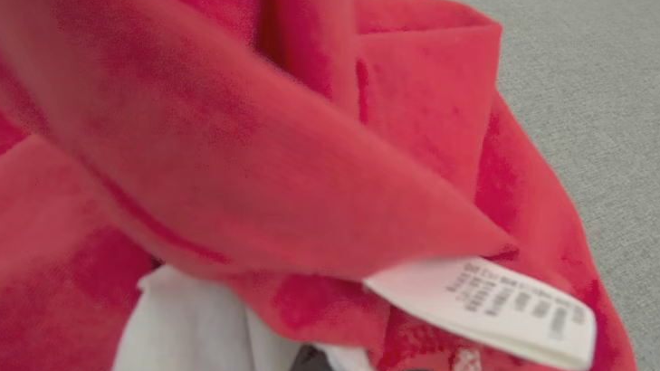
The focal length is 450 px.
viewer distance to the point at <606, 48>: 9.6 inches
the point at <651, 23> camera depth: 10.6 inches
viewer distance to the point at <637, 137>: 8.1 inches
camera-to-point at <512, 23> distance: 9.7 inches
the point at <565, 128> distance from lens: 8.0 inches
